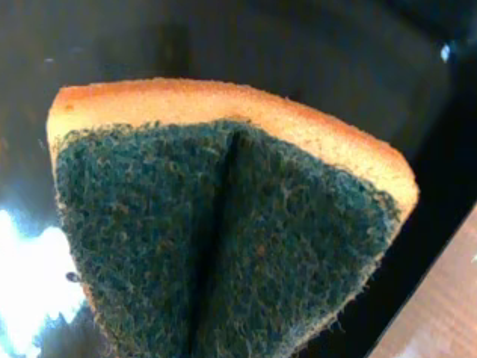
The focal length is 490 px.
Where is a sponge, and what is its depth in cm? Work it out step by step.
Position in the image: (237, 203)
Edges: (49, 127), (338, 310)
Span in pixels = sqrt((338 - 49)^2 + (310 - 127)^2) = 342 px
Actual span: about 4.9 cm
Distance = focal length * actual span / span in pixels = 490 * 4.9 / 342 = 7.0 cm
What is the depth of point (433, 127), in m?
0.185
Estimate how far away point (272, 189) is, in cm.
7.1
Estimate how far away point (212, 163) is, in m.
0.071
